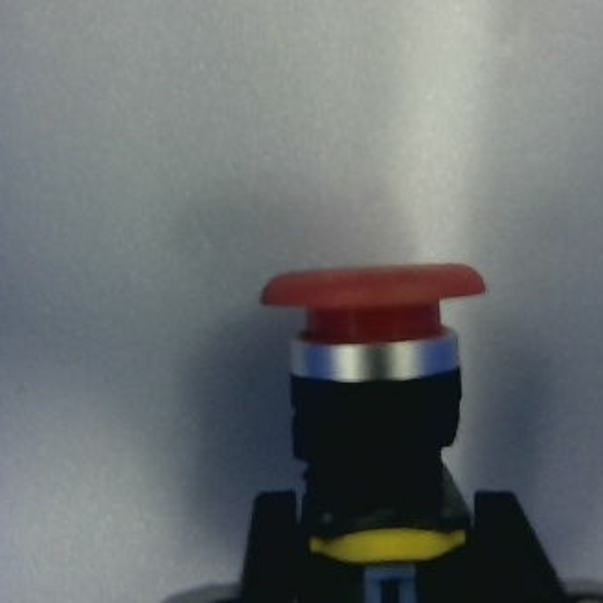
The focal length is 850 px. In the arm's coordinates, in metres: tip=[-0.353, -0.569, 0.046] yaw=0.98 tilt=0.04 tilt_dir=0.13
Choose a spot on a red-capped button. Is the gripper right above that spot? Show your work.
Red-capped button: pixel (374, 304)
Spot straight below the gripper: (386, 549)
Error right in the image: about -0.003 m
Error up in the image: about 0.050 m
Image right, in the arm's axes = (cos(yaw), sin(yaw)) = (cos(0.98), sin(0.98)) = (0.557, 0.830)
Image up, in the arm's axes = (-sin(yaw), cos(yaw)) = (-0.830, 0.557)
Move = error right * image right + error up * image up = -0.003 * (0.557, 0.830) + 0.050 * (-0.830, 0.557) = (-0.043, 0.025) m
Target = tip + move = (-0.353, -0.569) + (-0.043, 0.025) = (-0.396, -0.544) m
Length of the move = sqrt((-0.043)^2 + 0.025^2) = 0.050 m
Lined up (within 0.02 m)? 0.050 >= 0.02, so no
